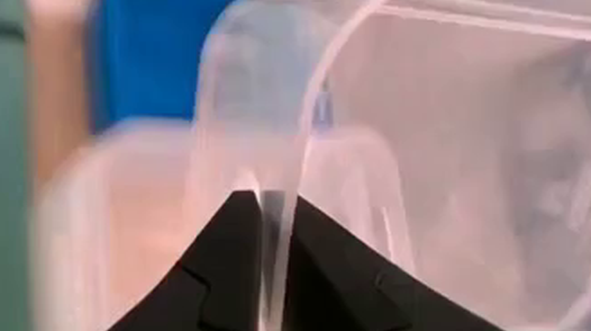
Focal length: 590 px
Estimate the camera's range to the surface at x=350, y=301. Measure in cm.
7.0
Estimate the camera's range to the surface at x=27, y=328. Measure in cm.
44.4
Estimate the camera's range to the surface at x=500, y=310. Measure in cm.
22.9
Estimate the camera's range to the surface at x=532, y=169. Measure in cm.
22.2
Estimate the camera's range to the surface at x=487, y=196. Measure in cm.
21.7
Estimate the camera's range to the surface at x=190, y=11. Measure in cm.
36.7
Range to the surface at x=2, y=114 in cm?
46.0
